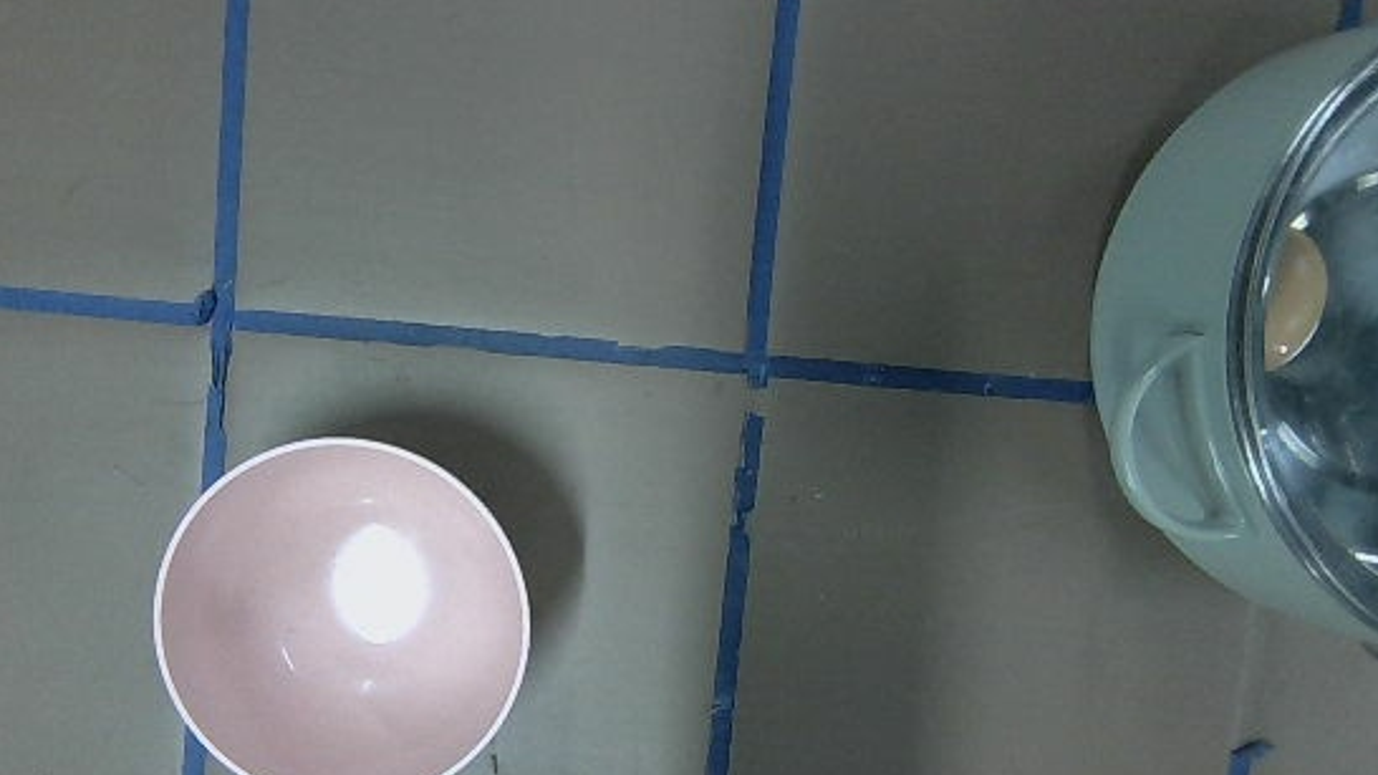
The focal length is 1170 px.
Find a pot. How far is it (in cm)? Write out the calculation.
Location: (1149, 299)
Opposite edges: (1258, 66), (1258, 602)
Size in pixels = 602 - 66 = 536 px
Actual size ≈ 20.6 cm
Distance from the camera = focal length · actual size / size in pixels = 1170 · 20.6 / 536 = 45.0 cm
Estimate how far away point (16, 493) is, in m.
0.530
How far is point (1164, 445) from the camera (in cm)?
41.9
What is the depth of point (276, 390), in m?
0.525
